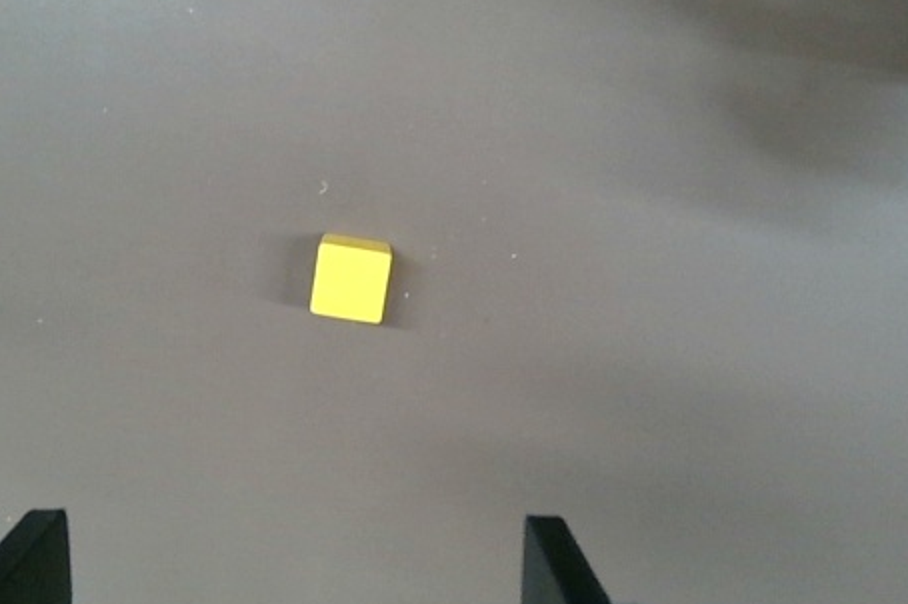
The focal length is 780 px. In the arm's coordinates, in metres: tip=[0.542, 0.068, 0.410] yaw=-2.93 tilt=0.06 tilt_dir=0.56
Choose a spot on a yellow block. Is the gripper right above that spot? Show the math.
Yellow block: at (353, 269)
Where the gripper would land: (366, 263)
Offset right in the image: about -0.010 m
Offset up in the image: about -0.003 m
Image right, in the arm's axes = (cos(yaw), sin(yaw)) = (cos(-2.93), sin(-2.93)) = (-0.978, -0.210)
Image up, in the arm's axes = (-sin(yaw), cos(yaw)) = (0.210, -0.978)
Move = offset right * image right + offset up * image up = -0.010 * (-0.978, -0.210) + (-0.003) * (0.210, -0.978) = (0.009, 0.005) m
Goal = tip + move = (0.542, 0.068) + (0.009, 0.005) = (0.551, 0.073) m
Length of the move = sqrt(0.009^2 + 0.005^2) = 0.010 m
Lined up (within 0.02 m)? 0.010 < 0.02, so yes
